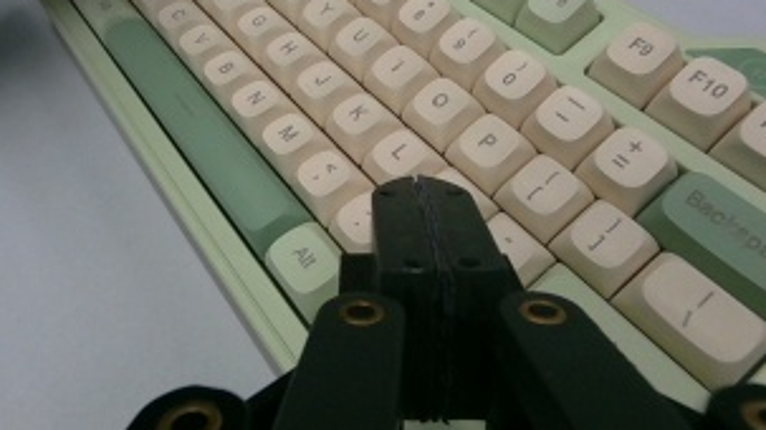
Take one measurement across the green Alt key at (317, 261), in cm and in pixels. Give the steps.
True size ~ 1.6 cm
Edges: (284, 286), (337, 248)
Size in pixels = sqrt((337 - 284)**2 + (286 - 248)**2) = 65 px
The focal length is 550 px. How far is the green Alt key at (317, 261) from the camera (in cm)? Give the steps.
Depth = focal length * true size / size in pixels = 550 * 1.6 / 65 = 13.5 cm
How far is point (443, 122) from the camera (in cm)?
15.1
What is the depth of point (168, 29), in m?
0.196
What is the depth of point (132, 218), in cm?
19.0
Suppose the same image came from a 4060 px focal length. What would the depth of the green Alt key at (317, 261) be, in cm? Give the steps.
Depth = focal length * true size / size in pixels = 4060 * 1.6 / 65 = 99.9 cm
